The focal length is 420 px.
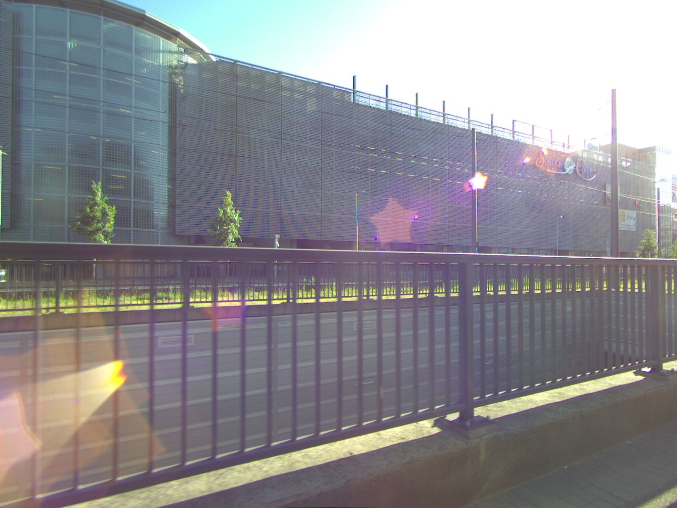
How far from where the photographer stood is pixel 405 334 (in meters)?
12.3

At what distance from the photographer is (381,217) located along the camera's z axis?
56.2 meters

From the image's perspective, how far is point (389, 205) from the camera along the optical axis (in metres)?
57.1

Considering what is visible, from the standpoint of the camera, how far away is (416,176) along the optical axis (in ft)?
234

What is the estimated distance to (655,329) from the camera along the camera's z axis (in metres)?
3.92

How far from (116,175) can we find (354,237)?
92.1 ft

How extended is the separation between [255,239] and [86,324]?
4625 centimetres

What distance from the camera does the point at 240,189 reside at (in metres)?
46.0

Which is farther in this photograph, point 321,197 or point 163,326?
point 321,197

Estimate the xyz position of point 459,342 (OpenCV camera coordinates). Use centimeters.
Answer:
(389, 274, 1349)

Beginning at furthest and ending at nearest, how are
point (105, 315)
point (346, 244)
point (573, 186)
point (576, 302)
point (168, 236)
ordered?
1. point (573, 186)
2. point (346, 244)
3. point (168, 236)
4. point (105, 315)
5. point (576, 302)

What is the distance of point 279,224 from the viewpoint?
159ft

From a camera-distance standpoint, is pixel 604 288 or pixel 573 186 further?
pixel 573 186

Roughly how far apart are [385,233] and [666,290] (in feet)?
175

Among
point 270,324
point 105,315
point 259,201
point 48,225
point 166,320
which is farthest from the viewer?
point 259,201

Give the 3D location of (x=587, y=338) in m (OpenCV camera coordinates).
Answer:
(1.95, 0.64, 3.29)

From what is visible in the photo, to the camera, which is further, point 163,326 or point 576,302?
point 163,326

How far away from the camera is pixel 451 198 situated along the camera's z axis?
6363 cm

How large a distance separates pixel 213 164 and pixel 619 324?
45.0 meters

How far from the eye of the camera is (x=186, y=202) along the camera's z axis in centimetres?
4505

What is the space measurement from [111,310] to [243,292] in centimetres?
945

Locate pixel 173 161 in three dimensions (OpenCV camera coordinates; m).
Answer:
(-17.27, -9.28, 43.27)

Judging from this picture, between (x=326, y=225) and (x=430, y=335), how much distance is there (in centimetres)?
4096
